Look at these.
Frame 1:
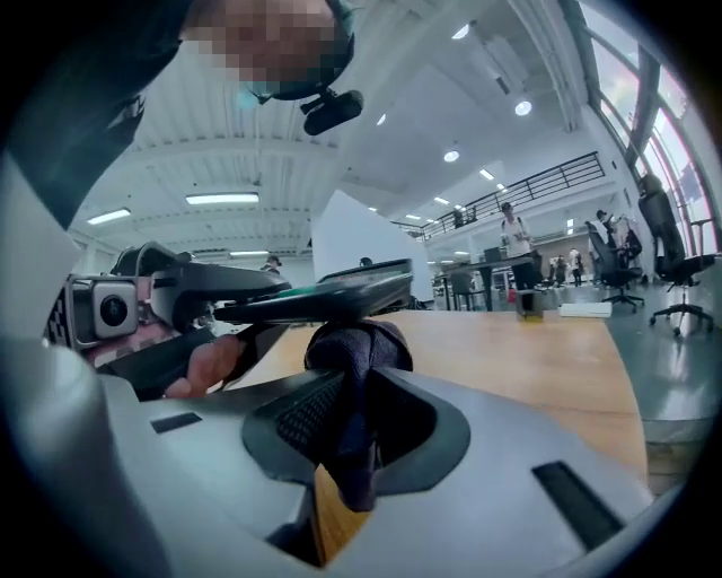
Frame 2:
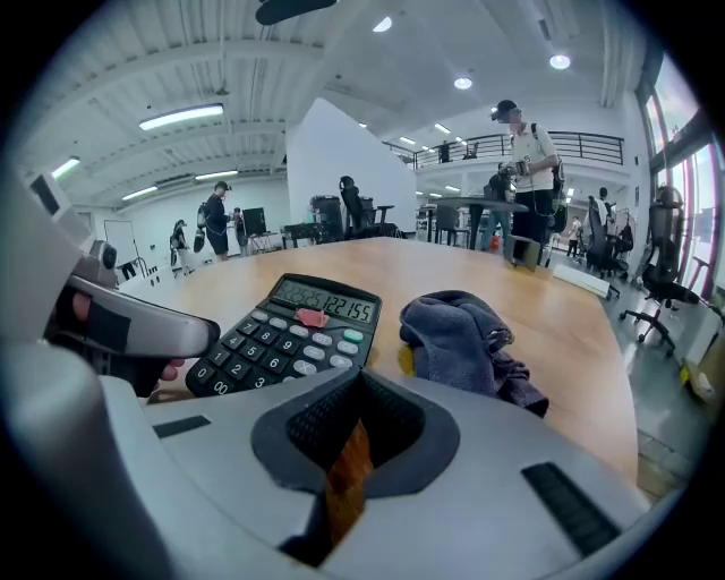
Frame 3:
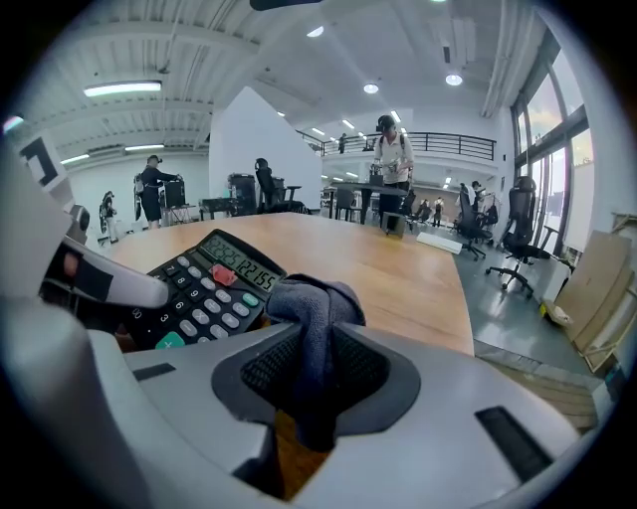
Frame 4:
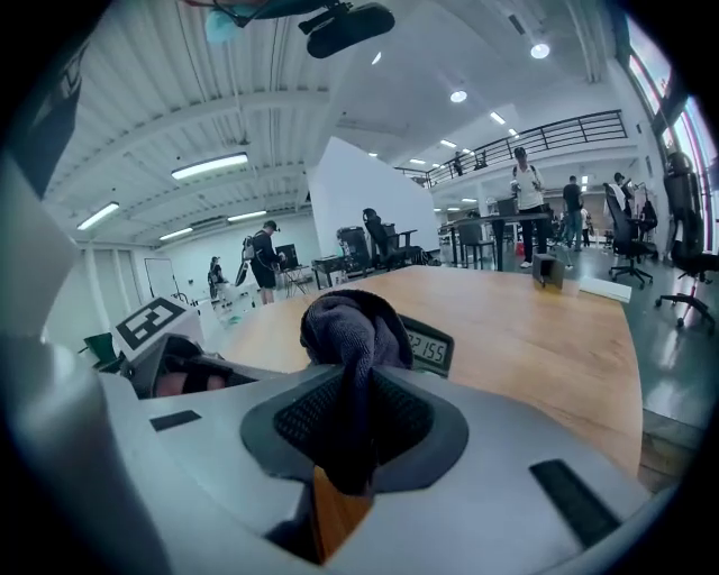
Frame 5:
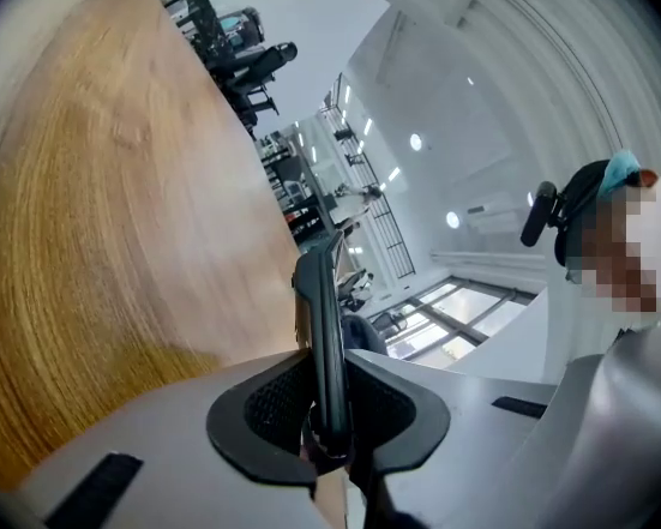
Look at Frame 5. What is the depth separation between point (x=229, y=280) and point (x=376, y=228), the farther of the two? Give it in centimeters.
607 centimeters

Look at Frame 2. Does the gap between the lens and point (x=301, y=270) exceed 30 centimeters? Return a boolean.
true

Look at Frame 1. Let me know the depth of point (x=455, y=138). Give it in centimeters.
380 centimeters

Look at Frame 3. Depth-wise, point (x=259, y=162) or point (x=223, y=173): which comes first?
point (x=259, y=162)

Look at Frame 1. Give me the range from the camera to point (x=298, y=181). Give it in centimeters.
250 centimeters

